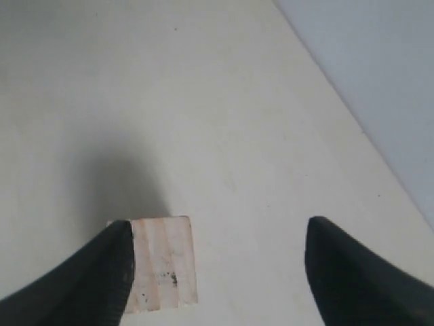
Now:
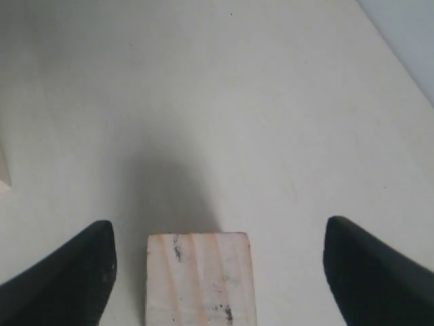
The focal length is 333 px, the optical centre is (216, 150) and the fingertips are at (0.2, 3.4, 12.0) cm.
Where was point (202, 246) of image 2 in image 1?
[152, 228]
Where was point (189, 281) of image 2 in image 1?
[142, 256]
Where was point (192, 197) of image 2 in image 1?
[144, 189]
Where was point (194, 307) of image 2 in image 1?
[146, 275]
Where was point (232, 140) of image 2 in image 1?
[179, 139]
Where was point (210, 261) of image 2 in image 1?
[159, 239]
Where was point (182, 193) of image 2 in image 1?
[136, 186]
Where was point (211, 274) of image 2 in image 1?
[160, 250]
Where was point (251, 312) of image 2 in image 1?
[192, 276]
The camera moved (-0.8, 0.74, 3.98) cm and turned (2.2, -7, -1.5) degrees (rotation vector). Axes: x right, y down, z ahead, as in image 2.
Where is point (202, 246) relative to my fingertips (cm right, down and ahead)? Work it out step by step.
Match in image 1: (152, 228)
Lens distortion: small
Corrected for the turn = (152, 228) rotated by (-2.2, 7, 1.5) degrees = (191, 239)
Parallax in x = 191 - 202 = -11 px
Pixels from centre = 191 - 216 = -25 px
Depth = (focal length * move right - pixels from centre * move ahead) / parallax = (333 * (-0.8) - (-25) * 3.98) / (-11) = (-266.4 - (-99.5)) / (-11) = -166.9 / (-11) = 15.2 cm
Right of the camera = (x - centre x) * depth / focal length = (202 - 216) * 15.2 / 333 = -0.6 cm
Down from the camera = (y - centre y) * depth / focal length = (246 - 150) * 15.2 / 333 = 4.4 cm
Offset = (right, down, depth) - fingertips = (-0.6, 4.4, 15.2) - (0.2, 3.4, 12.0) = (-0.8, 1.0, 3.2) cm
Would the fingertips close on that exact spot? no
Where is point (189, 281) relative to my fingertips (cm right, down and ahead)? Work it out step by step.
Match in image 1: (142, 256)
Lens distortion: small
Corrected for the turn = (142, 256) rotated by (-2.2, 7, 1.5) degrees = (180, 267)
Parallax in y = 267 - 281 = -14 px
Pixels from centre = 267 - 150 = 117 px
Depth = (focal length * move down - pixels from centre * move ahead) / parallax = (333 * 0.74 - 117 * 3.98) / (-14) = (246.42 - 465.66) / (-14) = -219.24 / (-14) = 15.7 cm
Right of the camera = (x - centre x) * depth / focal length = (189 - 216) * 15.7 / 333 = -1.3 cm
Down from the camera = (y - centre y) * depth / focal length = (281 - 150) * 15.7 / 333 = 6.2 cm
Offset = (right, down, depth) - fingertips = (-1.3, 6.2, 15.7) - (0.2, 3.4, 12.0) = (-1.5, 2.8, 3.7) cm
Would the fingertips close on that exact spot? no
